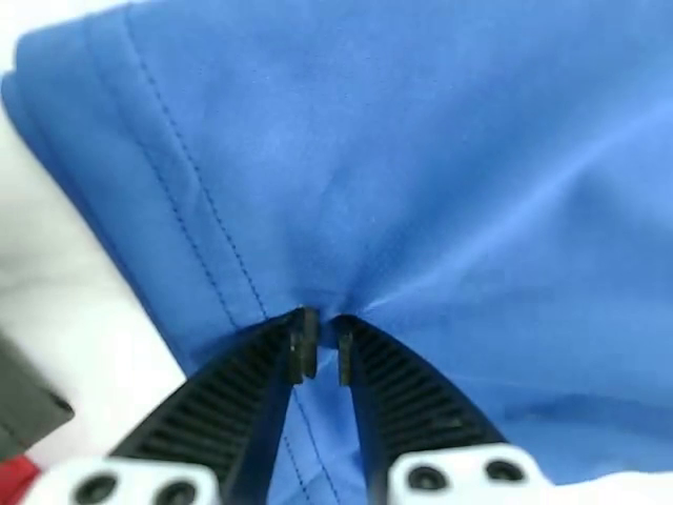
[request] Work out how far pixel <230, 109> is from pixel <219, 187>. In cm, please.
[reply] About 1.7 cm
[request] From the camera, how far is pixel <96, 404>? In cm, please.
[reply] About 12.9 cm
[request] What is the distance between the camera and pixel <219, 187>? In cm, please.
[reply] About 10.5 cm
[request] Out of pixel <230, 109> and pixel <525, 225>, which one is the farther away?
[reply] Pixel <525, 225>
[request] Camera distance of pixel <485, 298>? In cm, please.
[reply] About 13.0 cm
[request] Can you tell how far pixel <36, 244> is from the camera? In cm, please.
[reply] About 10.4 cm
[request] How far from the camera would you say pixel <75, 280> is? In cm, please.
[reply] About 11.0 cm
